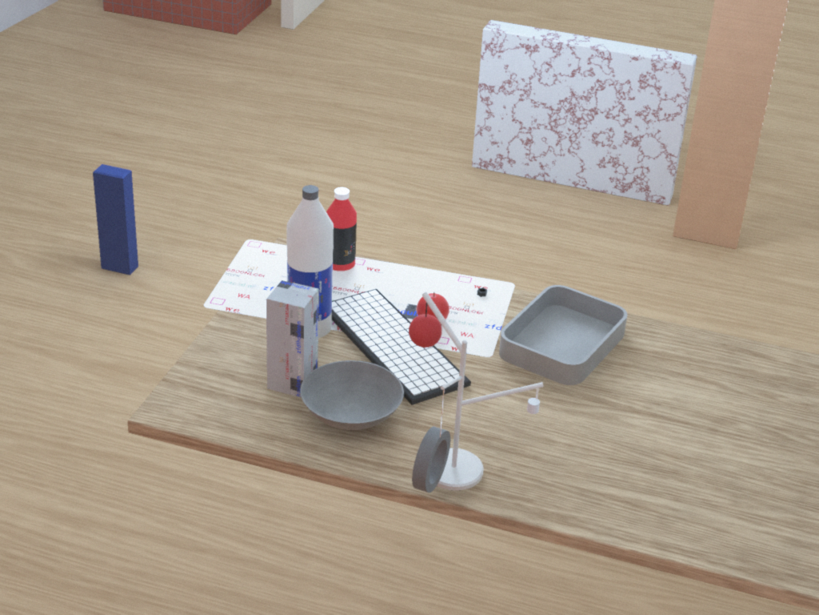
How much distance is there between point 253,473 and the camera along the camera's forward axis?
3510 mm

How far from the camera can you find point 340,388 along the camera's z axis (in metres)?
2.564

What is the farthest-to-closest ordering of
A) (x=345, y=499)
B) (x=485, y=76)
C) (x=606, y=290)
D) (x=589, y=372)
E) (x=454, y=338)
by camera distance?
(x=485, y=76) > (x=606, y=290) > (x=345, y=499) > (x=589, y=372) > (x=454, y=338)

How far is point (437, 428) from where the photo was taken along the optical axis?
7.483ft

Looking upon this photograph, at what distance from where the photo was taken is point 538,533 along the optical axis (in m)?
2.305

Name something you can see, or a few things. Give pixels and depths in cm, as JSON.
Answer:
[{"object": "keyboard", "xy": [394, 345], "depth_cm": 268.0}, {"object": "ball", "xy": [425, 331], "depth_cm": 230.5}]

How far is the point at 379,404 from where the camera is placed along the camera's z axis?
8.323 feet

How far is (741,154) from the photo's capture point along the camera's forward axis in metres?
4.372

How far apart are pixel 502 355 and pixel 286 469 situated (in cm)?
51.5

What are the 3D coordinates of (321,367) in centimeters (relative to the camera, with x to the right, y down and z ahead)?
(-16.3, 11.1, 255.1)

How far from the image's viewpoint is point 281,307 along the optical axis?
2.459 meters

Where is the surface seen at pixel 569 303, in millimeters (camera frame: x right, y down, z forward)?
(327, -9, 2836)

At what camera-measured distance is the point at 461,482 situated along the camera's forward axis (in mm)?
2358

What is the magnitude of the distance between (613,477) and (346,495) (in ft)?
3.876

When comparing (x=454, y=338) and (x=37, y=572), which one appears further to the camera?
(x=37, y=572)

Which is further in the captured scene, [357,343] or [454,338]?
[357,343]

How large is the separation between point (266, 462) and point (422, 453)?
326mm

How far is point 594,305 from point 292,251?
634 millimetres
